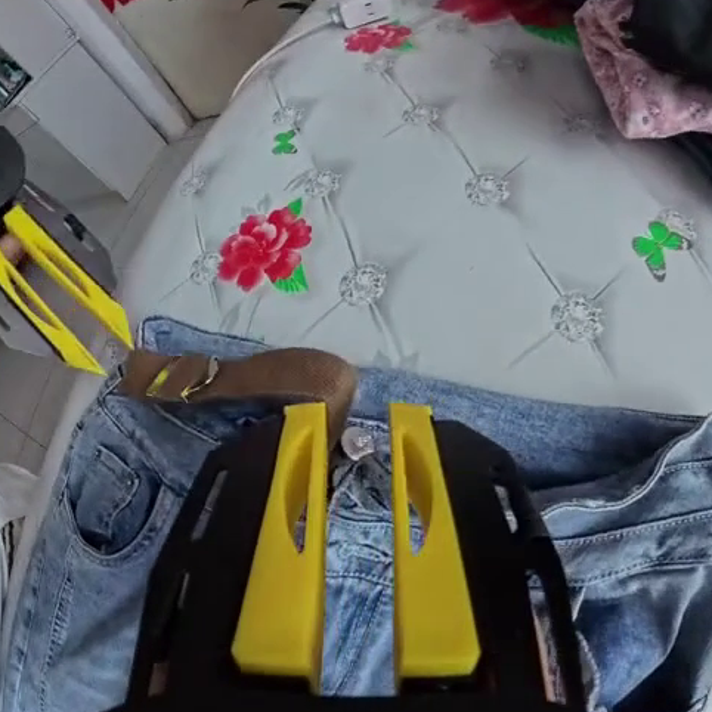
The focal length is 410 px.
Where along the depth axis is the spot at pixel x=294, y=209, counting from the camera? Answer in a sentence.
The z-distance from the camera to the spot at pixel x=294, y=209 is 0.297 m.

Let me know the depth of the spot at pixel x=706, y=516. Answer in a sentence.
The distance from the camera to the spot at pixel x=706, y=516 is 0.125 m.

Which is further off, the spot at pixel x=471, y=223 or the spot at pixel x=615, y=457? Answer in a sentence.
Of the spot at pixel x=471, y=223 and the spot at pixel x=615, y=457, the one farther from the camera is the spot at pixel x=471, y=223.

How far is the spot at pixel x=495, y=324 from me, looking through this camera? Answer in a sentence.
The distance from the camera to the spot at pixel x=495, y=324 comes out to 0.221 m.

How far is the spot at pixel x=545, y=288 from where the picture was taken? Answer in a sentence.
The camera sees the spot at pixel x=545, y=288 at a depth of 0.222 m.

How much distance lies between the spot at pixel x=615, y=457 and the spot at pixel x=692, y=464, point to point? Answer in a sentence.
A string stretched from the spot at pixel x=615, y=457 to the spot at pixel x=692, y=464 would measure 0.036 m.

